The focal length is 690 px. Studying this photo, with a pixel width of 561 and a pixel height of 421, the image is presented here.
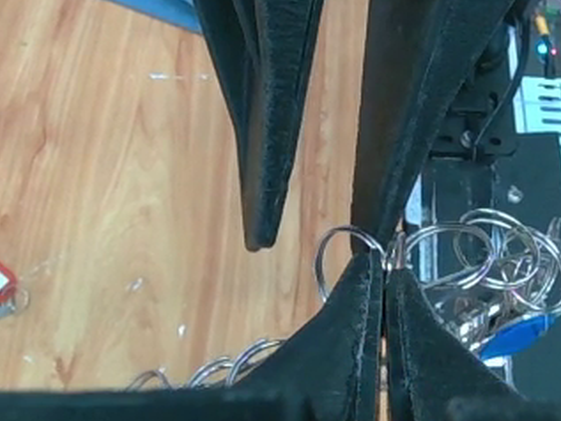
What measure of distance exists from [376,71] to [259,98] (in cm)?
3.4

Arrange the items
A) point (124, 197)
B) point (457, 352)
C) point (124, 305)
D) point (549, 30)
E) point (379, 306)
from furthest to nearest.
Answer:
point (549, 30), point (124, 197), point (124, 305), point (379, 306), point (457, 352)

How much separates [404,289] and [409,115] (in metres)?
0.038

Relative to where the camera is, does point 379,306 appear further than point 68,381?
No

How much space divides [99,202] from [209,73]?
0.406ft

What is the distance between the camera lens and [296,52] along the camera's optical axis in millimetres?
127

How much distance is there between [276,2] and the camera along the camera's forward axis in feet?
0.401

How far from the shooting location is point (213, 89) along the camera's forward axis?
1.692ft

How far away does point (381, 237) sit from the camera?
149 mm

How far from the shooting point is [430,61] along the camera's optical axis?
0.131 m

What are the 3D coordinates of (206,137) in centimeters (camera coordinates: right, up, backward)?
(-5.1, 5.2, -49.9)

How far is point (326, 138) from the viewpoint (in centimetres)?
49.5

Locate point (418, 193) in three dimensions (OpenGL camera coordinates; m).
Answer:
(0.097, 0.012, -0.476)

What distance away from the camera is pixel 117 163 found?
493 millimetres

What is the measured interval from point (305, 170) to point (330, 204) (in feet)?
0.101

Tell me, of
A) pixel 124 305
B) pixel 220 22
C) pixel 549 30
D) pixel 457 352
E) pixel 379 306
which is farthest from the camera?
pixel 549 30

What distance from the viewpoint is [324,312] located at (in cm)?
10.8

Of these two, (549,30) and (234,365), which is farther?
(549,30)

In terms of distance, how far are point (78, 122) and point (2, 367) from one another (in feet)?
0.559

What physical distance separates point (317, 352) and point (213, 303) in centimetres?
36.2

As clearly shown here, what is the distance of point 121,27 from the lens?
0.542 metres

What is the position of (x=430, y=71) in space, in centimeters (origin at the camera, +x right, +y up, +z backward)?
(2.9, 2.7, -13.2)

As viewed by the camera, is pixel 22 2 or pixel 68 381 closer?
pixel 68 381
